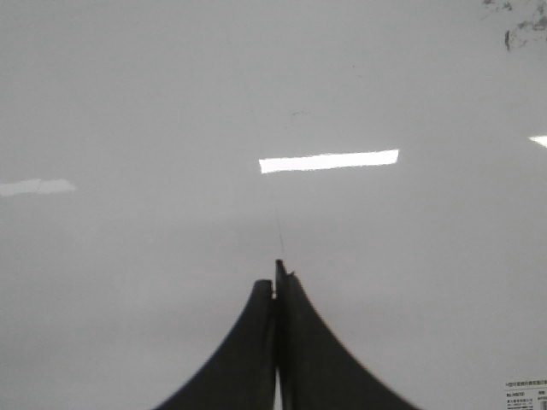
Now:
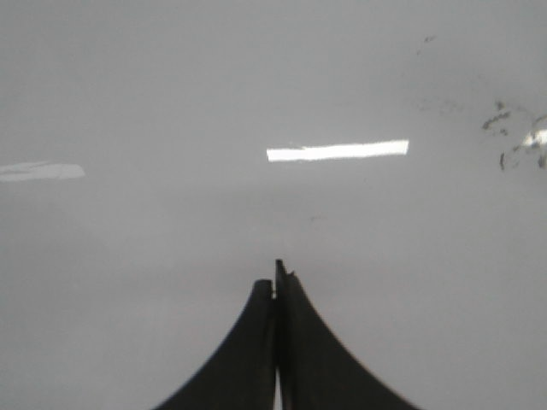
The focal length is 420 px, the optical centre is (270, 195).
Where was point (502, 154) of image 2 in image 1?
[507, 32]
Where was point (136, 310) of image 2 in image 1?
[92, 226]
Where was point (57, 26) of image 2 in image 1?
out of view
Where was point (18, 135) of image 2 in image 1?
out of view
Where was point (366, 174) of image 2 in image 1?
[354, 60]
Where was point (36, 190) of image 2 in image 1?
out of view
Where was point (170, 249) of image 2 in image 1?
[131, 154]
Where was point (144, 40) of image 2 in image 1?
out of view
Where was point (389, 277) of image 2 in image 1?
[383, 177]
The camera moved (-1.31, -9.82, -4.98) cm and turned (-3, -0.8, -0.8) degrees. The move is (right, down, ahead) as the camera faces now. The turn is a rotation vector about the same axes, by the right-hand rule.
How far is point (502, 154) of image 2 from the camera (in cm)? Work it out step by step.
In image 1: (507, 32)
Lens distortion: small
Corrected for the turn = (507, 32) rotated by (3, 0.8, 0.8) degrees = (523, 8)
Parallax in y = 8 - 154 = -146 px
Pixels from centre = 8 - 195 = -187 px
Depth = (focal length * move down - pixels from centre * move ahead) / parallax = (420 * (-9.82) - (-187) * (-4.98)) / (-146) = (-4124.4 - 931.26) / (-146) = -5055.66 / (-146) = 34.6 cm
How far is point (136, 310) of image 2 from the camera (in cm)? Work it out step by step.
In image 1: (92, 226)
Lens distortion: small
Corrected for the turn = (92, 226) rotated by (3, 0.8, 0.8) degrees = (99, 201)
Parallax in y = 201 - 310 = -109 px
Pixels from centre = 201 - 195 = 6 px
Depth = (focal length * move down - pixels from centre * move ahead) / parallax = (420 * (-9.82) - 6 * (-4.98)) / (-109) = (-4124.4 - (-29.88)) / (-109) = -4094.52 / (-109) = 37.6 cm
